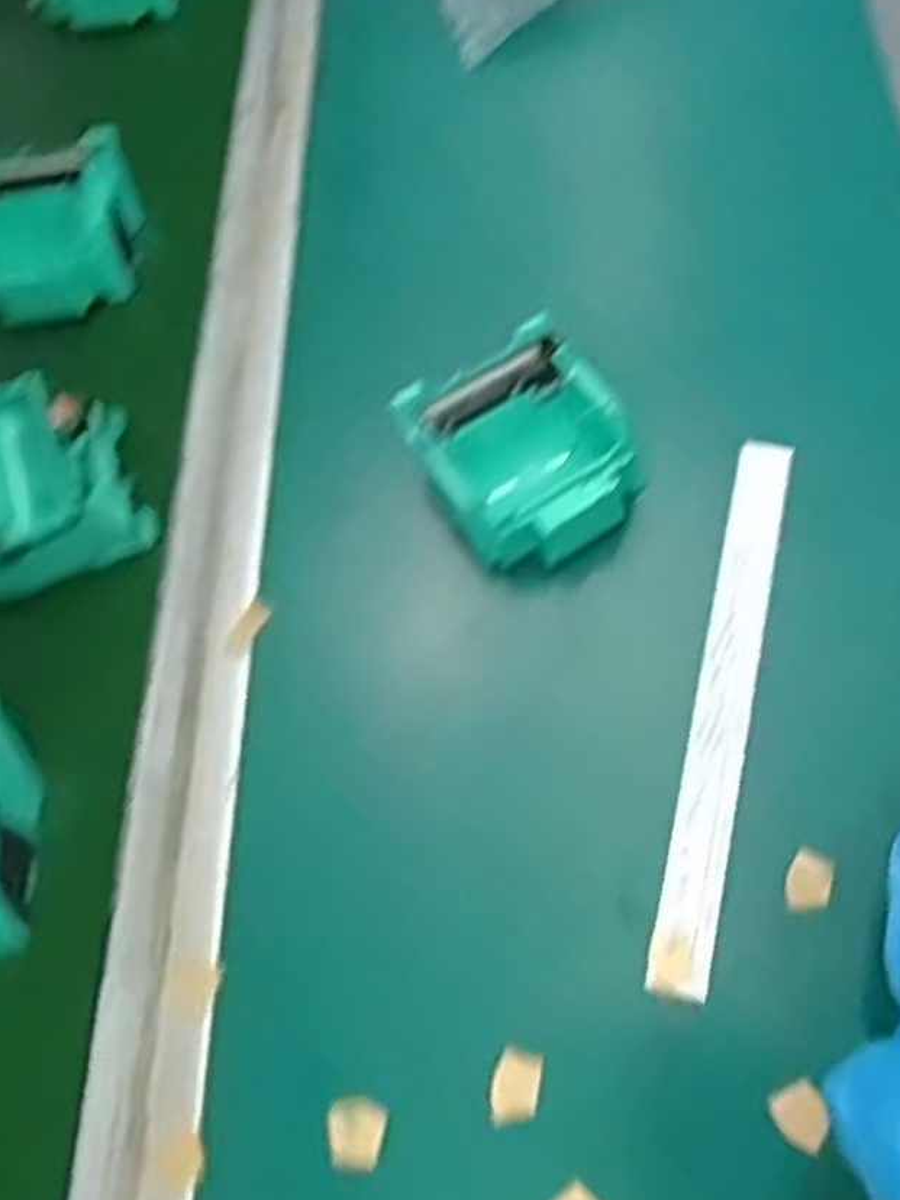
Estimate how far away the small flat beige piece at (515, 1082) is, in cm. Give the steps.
Opposite edges: (514, 1048), (501, 1127)
Actual size ≈ 2.5 cm
Size in pixels = √((514 − 501)² + (1127 − 1048)²) = 80 px
Focal length ≈ 1110 px
Depth = focal length × actual size / size in pixels = 1110 × 2.5 / 80 = 34.7 cm
